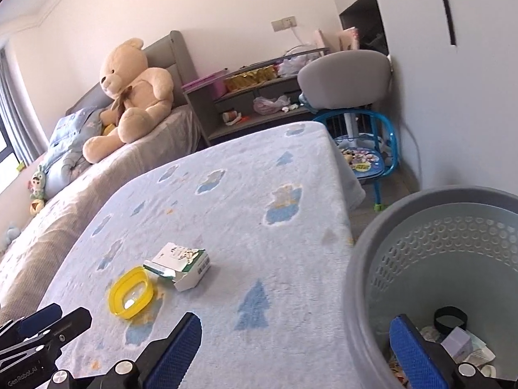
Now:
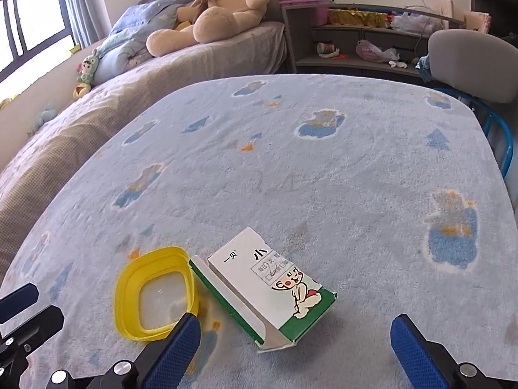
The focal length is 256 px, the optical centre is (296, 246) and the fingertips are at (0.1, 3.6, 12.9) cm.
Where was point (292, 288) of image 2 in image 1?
[186, 255]
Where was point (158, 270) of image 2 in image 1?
[130, 285]
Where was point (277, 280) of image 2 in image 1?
[180, 255]
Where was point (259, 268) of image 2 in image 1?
[173, 254]
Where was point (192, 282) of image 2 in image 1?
[148, 280]
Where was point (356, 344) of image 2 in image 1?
[226, 274]
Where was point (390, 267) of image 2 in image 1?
[243, 236]
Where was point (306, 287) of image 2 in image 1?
[192, 252]
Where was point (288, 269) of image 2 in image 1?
[185, 250]
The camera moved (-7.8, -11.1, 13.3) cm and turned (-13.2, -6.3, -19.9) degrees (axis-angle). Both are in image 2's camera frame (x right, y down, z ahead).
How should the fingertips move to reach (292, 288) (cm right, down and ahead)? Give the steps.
Match in image 1: (186, 255)
Lens distortion: small
Corrected for the turn = (186, 255) rotated by (13.2, 6.3, 19.9) degrees = (228, 164)
Parallax in y = 164 - 288 = -124 px
Pixels from centre = 164 - 246 = -82 px
Depth = (focal length * move down - pixels from centre * move ahead) / parallax = (256 * (-11.1) - (-82) * 13.3) / (-124) = (-2841.6 - (-1090.6)) / (-124) = -1751 / (-124) = 14.1 cm
Right of the camera = (x - centre x) * depth / focal length = (292 - 296) * 14.1 / 256 = -0.2 cm
Down from the camera = (y - centre y) * depth / focal length = (288 - 246) * 14.1 / 256 = 2.3 cm
Offset = (right, down, depth) - fingertips = (-0.2, 2.3, 14.1) - (0.1, 3.6, 12.9) = (-0.3, -1.3, 1.2) cm
Would closing now pinch that exact spot? maybe
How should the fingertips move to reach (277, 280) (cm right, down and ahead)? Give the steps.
Match in image 1: (180, 255)
Lens distortion: small
Corrected for the turn = (180, 255) rotated by (13.2, 6.3, 19.9) degrees = (223, 162)
Parallax in y = 162 - 280 = -118 px
Pixels from centre = 162 - 246 = -84 px
Depth = (focal length * move down - pixels from centre * move ahead) / parallax = (256 * (-11.1) - (-84) * 13.3) / (-118) = (-2841.6 - (-1117.2)) / (-118) = -1724.4 / (-118) = 14.6 cm
Right of the camera = (x - centre x) * depth / focal length = (277 - 296) * 14.6 / 256 = -1.1 cm
Down from the camera = (y - centre y) * depth / focal length = (280 - 246) * 14.6 / 256 = 1.9 cm
Offset = (right, down, depth) - fingertips = (-1.1, 1.9, 14.6) - (0.1, 3.6, 12.9) = (-1.2, -1.7, 1.7) cm
Would closing now pinch that exact spot? no
